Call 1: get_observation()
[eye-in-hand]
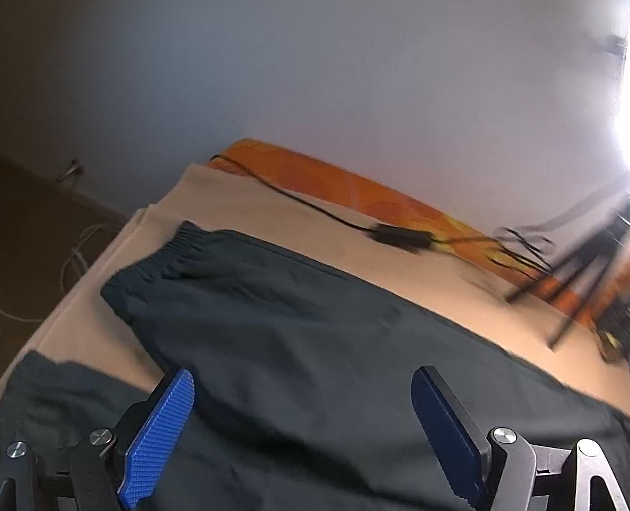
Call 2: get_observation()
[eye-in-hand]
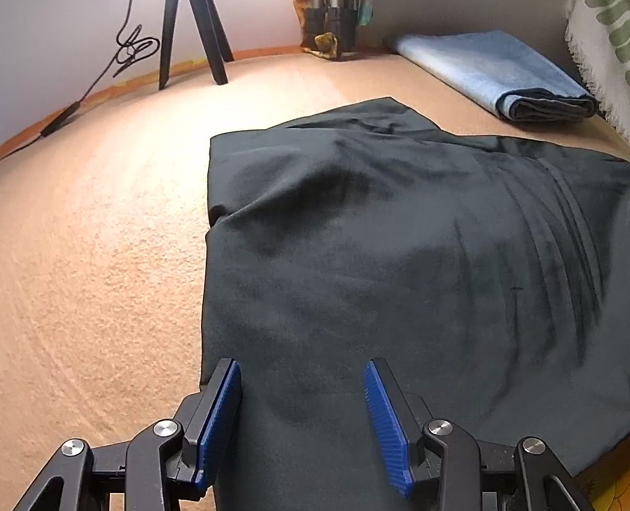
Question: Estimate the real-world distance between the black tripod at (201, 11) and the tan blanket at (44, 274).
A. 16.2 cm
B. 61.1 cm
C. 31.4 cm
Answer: C.

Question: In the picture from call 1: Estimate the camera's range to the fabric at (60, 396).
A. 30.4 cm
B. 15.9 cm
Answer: B.

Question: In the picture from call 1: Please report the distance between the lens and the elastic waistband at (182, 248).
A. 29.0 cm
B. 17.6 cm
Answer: A.

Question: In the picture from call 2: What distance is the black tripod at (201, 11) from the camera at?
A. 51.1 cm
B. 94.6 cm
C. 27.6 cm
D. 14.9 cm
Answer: C.

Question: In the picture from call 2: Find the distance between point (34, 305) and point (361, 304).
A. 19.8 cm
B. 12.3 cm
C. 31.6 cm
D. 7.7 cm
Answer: A.

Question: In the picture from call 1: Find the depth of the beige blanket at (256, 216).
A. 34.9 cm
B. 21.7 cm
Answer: A.

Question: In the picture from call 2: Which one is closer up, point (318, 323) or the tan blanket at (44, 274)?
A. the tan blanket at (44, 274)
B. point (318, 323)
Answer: B.

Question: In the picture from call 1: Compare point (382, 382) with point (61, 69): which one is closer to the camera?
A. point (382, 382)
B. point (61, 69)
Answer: A.

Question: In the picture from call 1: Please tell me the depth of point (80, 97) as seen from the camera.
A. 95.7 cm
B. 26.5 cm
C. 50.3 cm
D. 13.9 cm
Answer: C.

